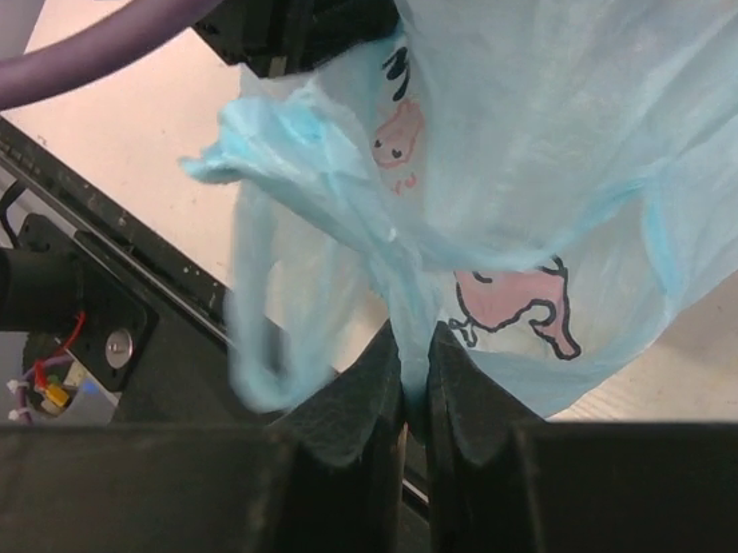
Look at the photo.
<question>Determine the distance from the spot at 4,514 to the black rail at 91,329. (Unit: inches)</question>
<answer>19.1</answer>
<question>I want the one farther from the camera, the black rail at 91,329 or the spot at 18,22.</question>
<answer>spot at 18,22</answer>
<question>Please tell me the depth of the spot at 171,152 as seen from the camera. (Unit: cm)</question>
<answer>46.2</answer>
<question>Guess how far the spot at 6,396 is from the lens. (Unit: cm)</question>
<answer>54.0</answer>
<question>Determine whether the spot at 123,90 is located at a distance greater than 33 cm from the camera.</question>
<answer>Yes.</answer>
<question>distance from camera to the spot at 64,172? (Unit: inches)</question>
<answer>21.3</answer>
